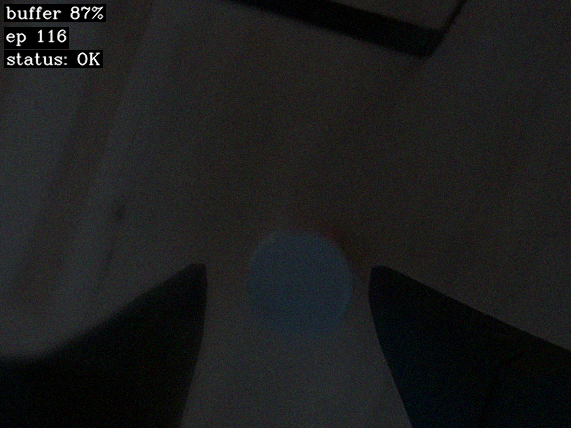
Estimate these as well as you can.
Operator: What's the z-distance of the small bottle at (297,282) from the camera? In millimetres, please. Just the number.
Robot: 93
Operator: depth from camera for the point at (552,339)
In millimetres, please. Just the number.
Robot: 145
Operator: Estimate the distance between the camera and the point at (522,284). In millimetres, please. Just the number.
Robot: 146
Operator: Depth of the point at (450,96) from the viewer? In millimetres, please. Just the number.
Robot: 148
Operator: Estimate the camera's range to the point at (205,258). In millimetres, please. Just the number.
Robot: 164
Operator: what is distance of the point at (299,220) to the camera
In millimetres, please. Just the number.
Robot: 158
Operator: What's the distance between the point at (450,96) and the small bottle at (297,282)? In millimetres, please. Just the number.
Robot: 100
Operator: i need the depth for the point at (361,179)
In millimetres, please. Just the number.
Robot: 154
